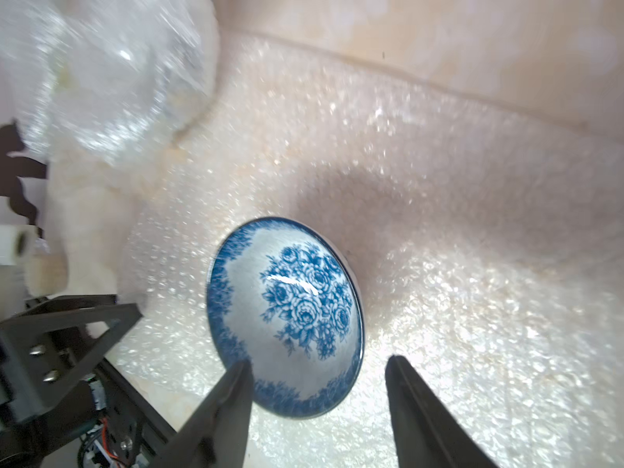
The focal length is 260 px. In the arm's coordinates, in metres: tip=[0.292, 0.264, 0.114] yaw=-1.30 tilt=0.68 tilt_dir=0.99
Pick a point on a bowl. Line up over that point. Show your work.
Bowl: at (284, 312)
Spot straight below the gripper: (391, 309)
Error right in the picture ≈ -0.075 m
Error up in the picture ≈ -0.006 m
Picture right, in the arm's axes = (cos(yaw), sin(yaw)) = (cos(-1.30), sin(-1.30)) = (0.267, -0.964)
Picture up, in the arm's axes = (-sin(yaw), cos(yaw)) = (0.964, 0.267)
Move = error right × picture right + error up × picture up = -0.075 × (0.267, -0.964) + (-0.006) × (0.964, 0.267) = (-0.026, 0.071) m
Target = tip + move = (0.292, 0.264) + (-0.026, 0.071) = (0.266, 0.335) m
Length of the move = √((-0.026)² + 0.071²) = 0.076 m
Lined up already (within 0.02 m)? 0.076 ≥ 0.02, so no
